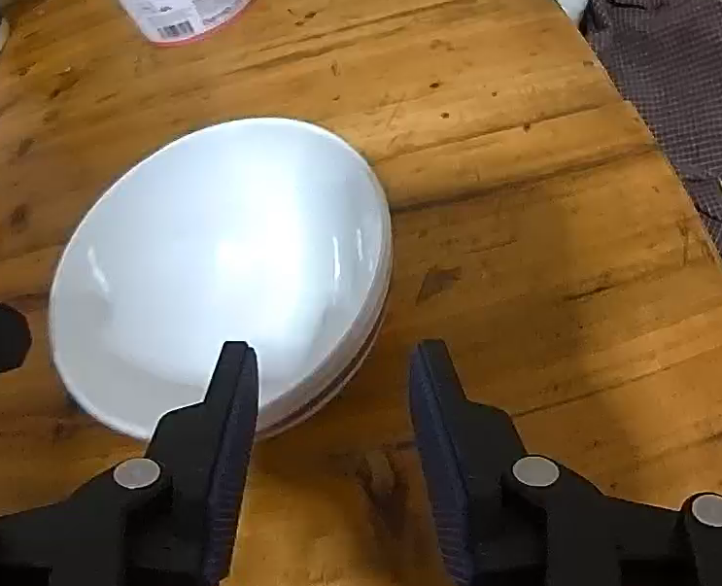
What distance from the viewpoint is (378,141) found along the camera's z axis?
0.866ft

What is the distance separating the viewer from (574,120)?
0.243 metres

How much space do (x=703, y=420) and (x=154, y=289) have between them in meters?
0.184

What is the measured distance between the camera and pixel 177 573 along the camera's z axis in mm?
69

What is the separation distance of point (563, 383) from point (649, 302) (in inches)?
1.70

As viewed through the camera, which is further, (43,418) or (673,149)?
(673,149)

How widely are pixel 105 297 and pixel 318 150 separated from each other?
0.278 feet

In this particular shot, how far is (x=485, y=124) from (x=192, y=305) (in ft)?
0.493

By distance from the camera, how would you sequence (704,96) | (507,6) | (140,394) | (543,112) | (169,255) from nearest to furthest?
1. (140,394)
2. (169,255)
3. (543,112)
4. (507,6)
5. (704,96)

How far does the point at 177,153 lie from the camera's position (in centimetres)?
19.8

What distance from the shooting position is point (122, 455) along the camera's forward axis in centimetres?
21.1

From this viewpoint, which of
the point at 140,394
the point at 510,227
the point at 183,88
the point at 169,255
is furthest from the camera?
the point at 183,88

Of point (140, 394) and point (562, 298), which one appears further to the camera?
point (562, 298)

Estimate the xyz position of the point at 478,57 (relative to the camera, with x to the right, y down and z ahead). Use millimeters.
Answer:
(60, -115, 278)

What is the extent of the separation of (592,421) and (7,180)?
0.347 meters

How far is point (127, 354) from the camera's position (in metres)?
0.177

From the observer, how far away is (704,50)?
18.44 inches

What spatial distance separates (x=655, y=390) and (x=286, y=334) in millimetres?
121

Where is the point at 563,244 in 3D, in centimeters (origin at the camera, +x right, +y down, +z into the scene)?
(7.6, -1.7, 21.5)

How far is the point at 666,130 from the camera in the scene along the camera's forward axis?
1.648 ft

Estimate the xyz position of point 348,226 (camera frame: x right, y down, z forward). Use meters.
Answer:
(-0.004, -0.019, 0.174)

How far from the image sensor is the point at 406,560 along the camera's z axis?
17.2 cm
